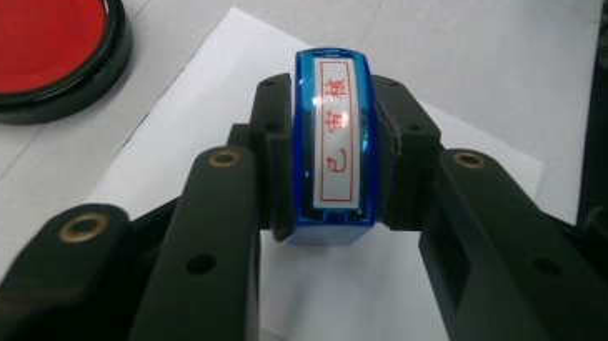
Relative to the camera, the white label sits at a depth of 9.5 cm.
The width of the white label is 1.1 cm.
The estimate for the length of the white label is 4.2 cm.
